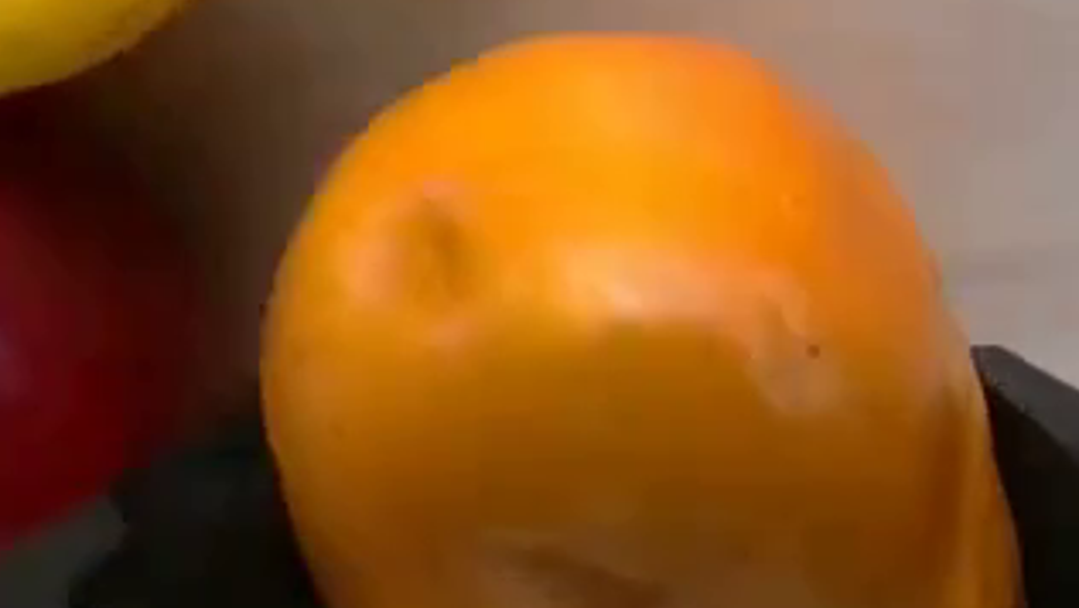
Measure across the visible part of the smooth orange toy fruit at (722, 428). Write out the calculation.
True size ≈ 5.5 cm
Opposite edges: (268, 428), (988, 428)
Size in the image = 988 − 268 = 720 px
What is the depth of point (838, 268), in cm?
7.7
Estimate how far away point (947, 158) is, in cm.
12.9
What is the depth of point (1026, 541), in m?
0.084
